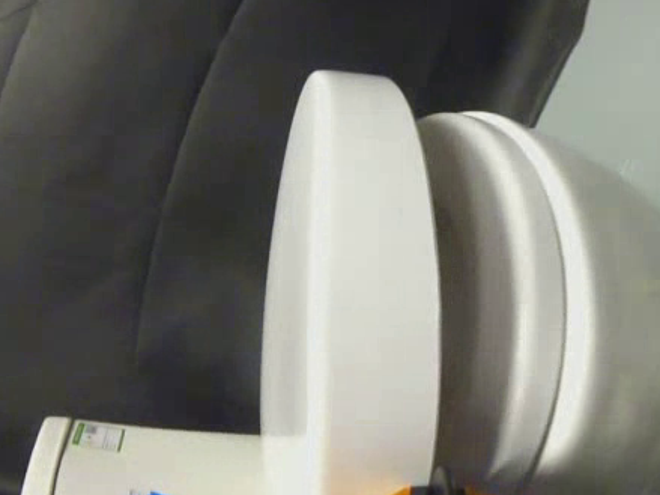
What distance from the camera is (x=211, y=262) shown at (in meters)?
0.905

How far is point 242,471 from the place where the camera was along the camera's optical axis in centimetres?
51.9

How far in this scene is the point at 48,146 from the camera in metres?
0.739

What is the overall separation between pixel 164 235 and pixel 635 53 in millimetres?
852

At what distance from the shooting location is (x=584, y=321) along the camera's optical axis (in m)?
0.129

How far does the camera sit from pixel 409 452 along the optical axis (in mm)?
123

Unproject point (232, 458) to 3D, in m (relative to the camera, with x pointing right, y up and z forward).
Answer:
(-0.130, -0.283, 0.539)

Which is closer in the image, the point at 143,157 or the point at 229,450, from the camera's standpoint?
the point at 229,450

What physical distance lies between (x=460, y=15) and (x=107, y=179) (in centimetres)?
69.1

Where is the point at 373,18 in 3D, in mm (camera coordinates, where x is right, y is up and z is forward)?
(51, 444, 752)

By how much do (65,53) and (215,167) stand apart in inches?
14.46

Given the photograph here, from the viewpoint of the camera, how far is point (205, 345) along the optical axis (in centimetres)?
99.2

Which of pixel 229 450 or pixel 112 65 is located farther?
pixel 112 65

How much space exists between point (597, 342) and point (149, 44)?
2.633 ft

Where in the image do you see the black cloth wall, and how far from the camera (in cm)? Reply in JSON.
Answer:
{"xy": [110, 118], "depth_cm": 74.3}

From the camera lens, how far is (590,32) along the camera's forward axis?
2.421 ft

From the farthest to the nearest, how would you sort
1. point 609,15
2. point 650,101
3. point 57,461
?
1. point 609,15
2. point 650,101
3. point 57,461

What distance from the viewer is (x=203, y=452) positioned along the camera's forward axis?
54.2 cm
